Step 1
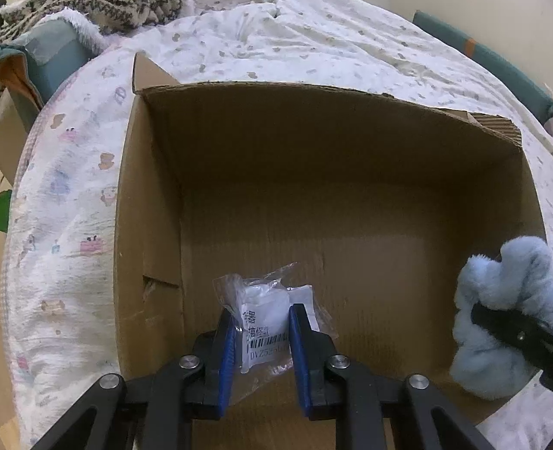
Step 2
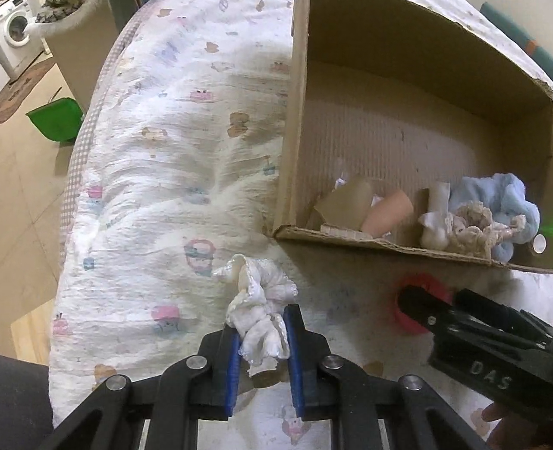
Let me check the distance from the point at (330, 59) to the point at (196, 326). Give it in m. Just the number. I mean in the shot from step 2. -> 0.257
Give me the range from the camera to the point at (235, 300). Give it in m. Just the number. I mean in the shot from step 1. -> 0.107
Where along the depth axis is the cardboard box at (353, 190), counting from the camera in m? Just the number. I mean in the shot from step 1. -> 0.220
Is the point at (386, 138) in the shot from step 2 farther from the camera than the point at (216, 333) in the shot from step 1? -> Yep.
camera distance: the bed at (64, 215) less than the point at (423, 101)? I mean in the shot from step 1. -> Yep.
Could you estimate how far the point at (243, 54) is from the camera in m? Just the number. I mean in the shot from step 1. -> 0.582
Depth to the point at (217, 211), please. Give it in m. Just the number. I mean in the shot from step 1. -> 0.197
